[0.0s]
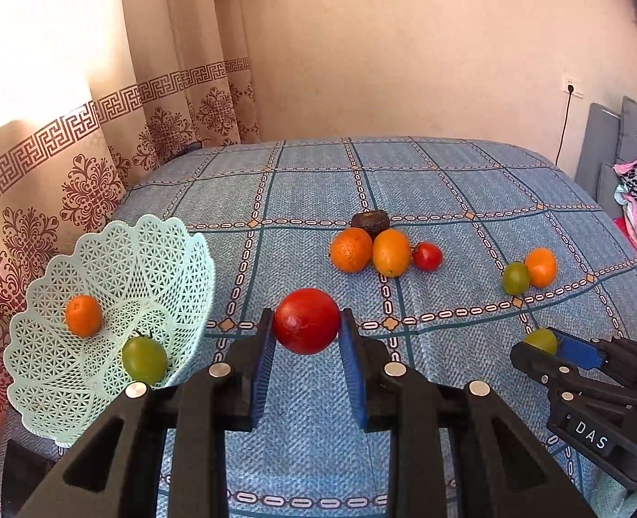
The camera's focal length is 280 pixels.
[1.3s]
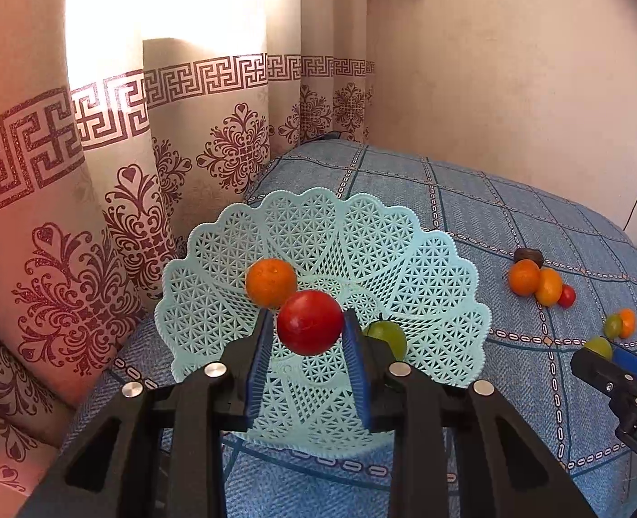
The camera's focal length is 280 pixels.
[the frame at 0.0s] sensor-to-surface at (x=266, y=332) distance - 10 centimeters
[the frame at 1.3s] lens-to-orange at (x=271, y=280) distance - 20 centimeters
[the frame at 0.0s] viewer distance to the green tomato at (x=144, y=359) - 15 centimeters
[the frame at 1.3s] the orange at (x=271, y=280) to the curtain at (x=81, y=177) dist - 14 centimeters
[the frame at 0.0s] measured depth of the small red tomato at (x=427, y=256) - 23 centimeters
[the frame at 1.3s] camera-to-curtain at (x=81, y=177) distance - 11 centimeters
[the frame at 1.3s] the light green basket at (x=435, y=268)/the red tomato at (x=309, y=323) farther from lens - the light green basket
